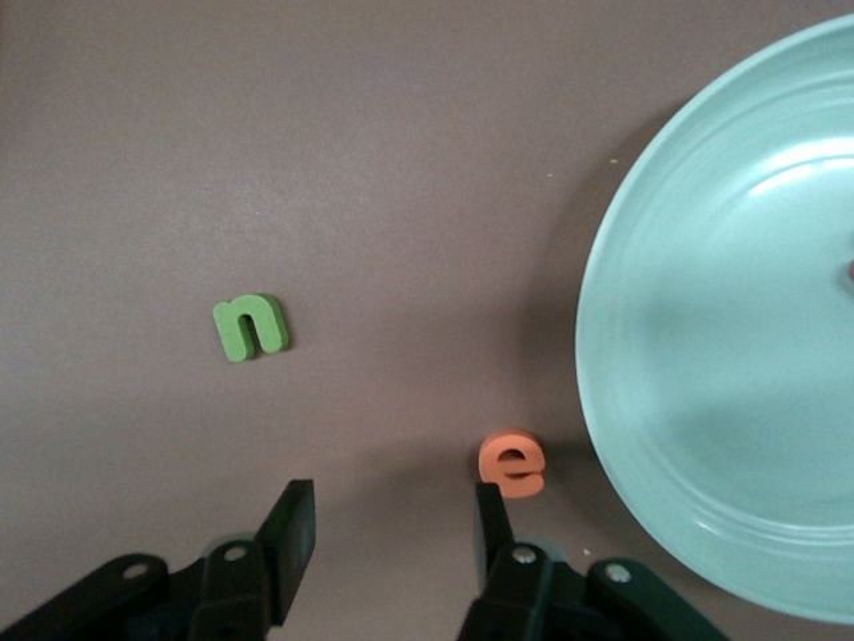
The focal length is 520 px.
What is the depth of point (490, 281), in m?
0.20
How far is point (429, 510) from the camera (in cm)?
20.8
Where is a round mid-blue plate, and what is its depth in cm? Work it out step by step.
Pixel: (715, 330)
Endpoints: (715, 82), (715, 582)
Apparent span = 582 - 82 = 500 px
Physical span ~ 16.5 cm
Depth = focal length * physical span / apparent span = 520 * 16.5 / 500 = 17.2 cm
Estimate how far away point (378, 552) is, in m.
0.21
